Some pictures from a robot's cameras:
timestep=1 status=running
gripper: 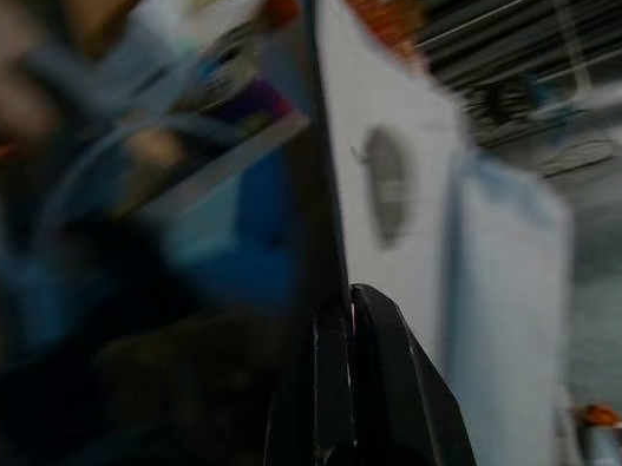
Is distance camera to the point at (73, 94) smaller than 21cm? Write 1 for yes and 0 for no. 1
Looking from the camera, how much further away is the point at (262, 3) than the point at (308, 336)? Around 15.1cm
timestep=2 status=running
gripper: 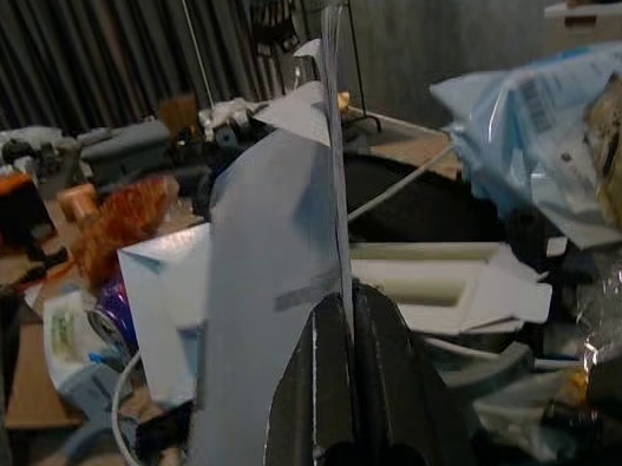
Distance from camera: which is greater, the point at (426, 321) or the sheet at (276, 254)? The point at (426, 321)
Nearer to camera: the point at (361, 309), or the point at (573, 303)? The point at (361, 309)
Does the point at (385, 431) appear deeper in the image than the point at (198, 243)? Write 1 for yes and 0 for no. 0
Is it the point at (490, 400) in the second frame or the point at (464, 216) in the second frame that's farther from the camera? The point at (464, 216) in the second frame
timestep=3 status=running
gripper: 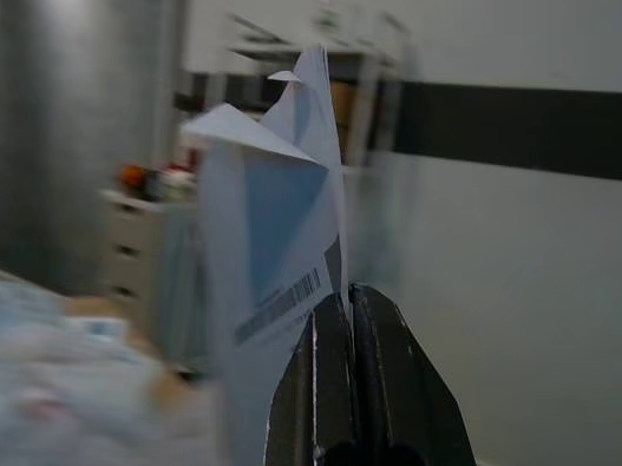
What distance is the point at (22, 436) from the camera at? Around 29.7cm
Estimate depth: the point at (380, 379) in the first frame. Around 7.4cm
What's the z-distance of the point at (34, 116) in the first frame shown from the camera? Around 14.9cm
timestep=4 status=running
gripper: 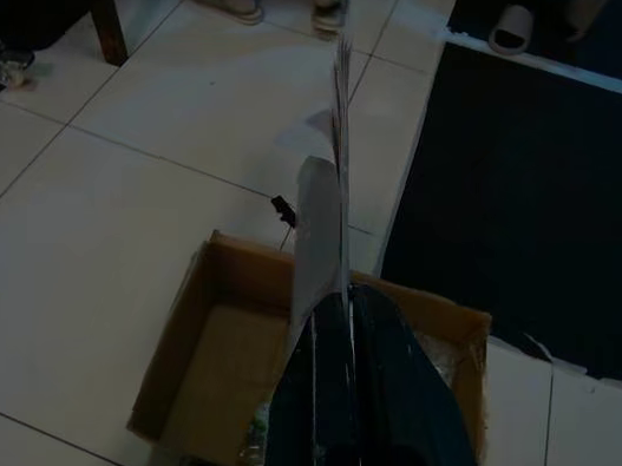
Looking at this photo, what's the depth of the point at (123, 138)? Around 100.2cm
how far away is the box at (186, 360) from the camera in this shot Around 75.4cm
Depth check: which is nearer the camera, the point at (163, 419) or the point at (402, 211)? The point at (163, 419)
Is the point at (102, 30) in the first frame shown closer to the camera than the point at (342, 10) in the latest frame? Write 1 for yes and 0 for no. 1
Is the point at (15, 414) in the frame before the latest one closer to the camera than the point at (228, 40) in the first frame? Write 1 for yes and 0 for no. 0
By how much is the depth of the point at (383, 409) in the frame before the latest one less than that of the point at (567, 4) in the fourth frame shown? 120.6cm
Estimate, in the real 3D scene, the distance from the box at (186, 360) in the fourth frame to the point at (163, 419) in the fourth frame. Around 9.3cm
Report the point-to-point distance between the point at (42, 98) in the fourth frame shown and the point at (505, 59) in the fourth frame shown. Around 112.4cm
